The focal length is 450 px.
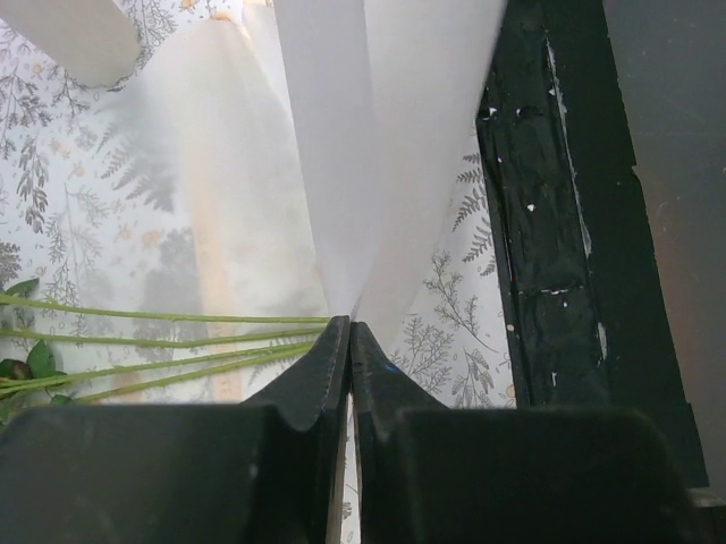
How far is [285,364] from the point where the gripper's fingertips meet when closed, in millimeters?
263

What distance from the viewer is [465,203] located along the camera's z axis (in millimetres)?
400

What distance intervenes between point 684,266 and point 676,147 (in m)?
0.11

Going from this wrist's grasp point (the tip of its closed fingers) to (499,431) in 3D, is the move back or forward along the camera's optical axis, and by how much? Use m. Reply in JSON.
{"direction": "back", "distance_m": 0.117}

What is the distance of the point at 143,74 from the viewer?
0.46 metres

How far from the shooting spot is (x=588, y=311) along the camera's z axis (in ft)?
1.23

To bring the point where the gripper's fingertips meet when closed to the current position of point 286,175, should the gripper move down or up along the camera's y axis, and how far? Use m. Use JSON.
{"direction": "up", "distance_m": 0.114}

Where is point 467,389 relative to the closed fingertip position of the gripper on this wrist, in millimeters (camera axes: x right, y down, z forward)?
(98, 78, 227)

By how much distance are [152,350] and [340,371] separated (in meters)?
0.37

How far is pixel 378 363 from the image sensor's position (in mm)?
103

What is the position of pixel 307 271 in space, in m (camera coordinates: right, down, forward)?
(-0.042, -0.004, 0.408)

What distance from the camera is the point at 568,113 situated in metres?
0.40

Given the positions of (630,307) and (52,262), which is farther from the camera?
(52,262)

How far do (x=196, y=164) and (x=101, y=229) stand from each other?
0.12 metres

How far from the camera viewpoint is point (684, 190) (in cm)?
38.0

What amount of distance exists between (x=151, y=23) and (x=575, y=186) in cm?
46.0

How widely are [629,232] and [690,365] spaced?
4.67 inches

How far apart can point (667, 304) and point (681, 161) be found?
12.7 centimetres

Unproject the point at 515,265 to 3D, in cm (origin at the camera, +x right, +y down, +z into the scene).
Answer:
(14.1, -0.9, 38.8)

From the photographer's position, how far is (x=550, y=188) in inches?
15.53

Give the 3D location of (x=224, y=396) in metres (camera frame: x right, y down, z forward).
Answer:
(-0.117, 0.108, 0.400)

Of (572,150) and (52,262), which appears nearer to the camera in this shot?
(572,150)

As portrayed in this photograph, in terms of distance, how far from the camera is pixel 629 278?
37.4cm

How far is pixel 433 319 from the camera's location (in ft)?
1.27
